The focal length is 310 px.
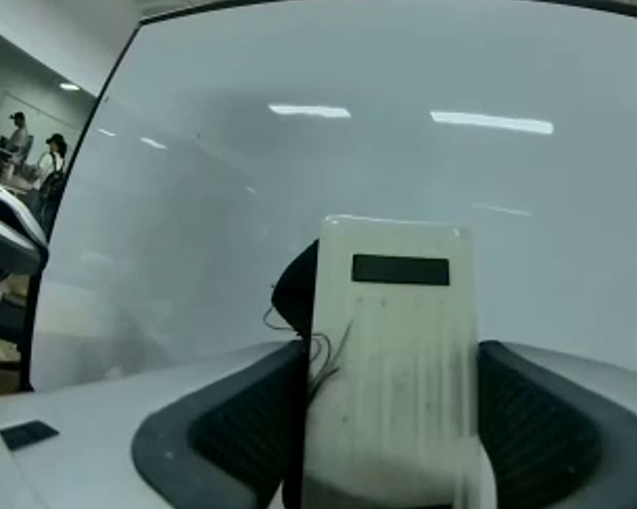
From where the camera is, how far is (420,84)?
1.004 ft

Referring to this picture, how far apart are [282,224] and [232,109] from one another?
19.8cm

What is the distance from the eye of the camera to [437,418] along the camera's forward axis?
0.282 ft

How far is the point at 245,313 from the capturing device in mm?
370

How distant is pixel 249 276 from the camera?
0.372 meters

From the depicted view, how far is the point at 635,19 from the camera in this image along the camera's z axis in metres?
0.187

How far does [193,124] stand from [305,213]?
10.12 inches

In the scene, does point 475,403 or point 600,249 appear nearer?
point 475,403

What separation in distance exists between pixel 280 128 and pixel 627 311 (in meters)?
0.426

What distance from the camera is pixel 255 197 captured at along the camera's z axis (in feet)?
1.253

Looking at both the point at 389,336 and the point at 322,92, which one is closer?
the point at 389,336

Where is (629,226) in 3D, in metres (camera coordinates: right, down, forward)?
(0.280, -0.013, 0.203)

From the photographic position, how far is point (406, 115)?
310 millimetres

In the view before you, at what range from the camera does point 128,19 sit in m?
3.406

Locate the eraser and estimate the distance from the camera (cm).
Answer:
(389, 378), 8.9 cm

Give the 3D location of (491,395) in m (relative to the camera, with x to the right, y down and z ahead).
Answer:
(0.046, 0.042, 0.079)

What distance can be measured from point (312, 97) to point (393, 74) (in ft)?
0.350

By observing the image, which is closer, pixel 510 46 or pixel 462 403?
pixel 462 403
